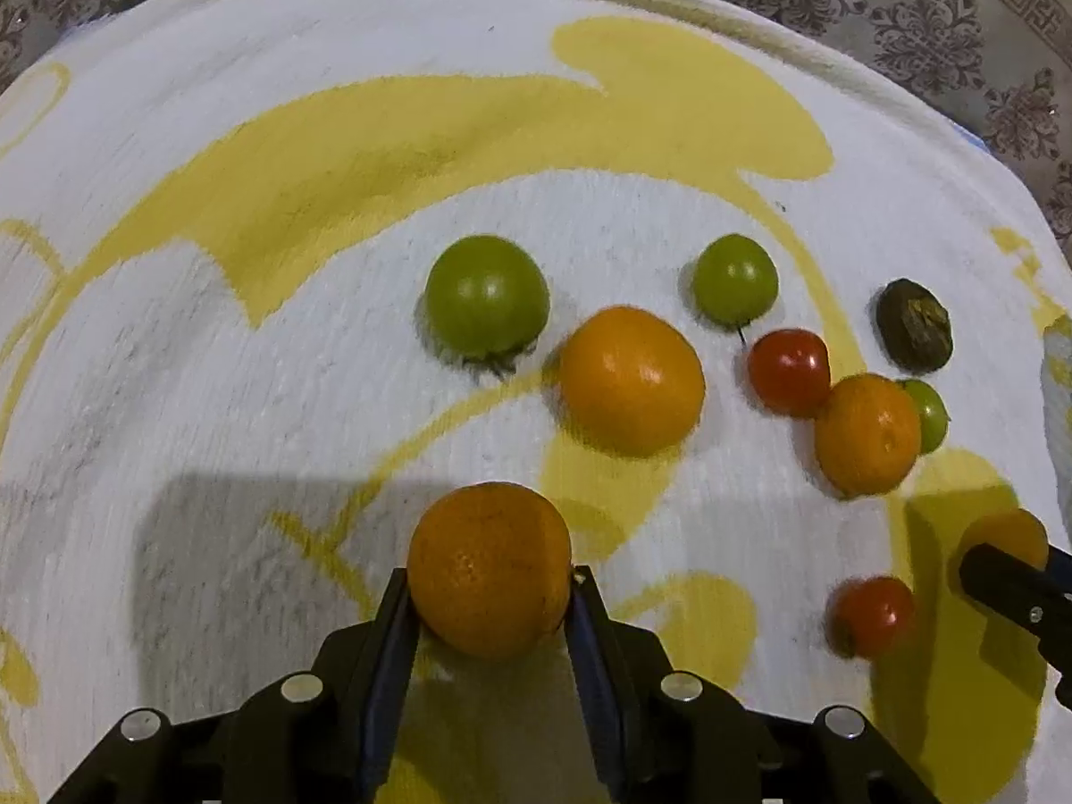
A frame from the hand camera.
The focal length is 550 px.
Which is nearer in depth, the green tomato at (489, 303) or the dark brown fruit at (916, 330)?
The green tomato, I think.
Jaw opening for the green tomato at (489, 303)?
Probably around 3.2 centimeters.
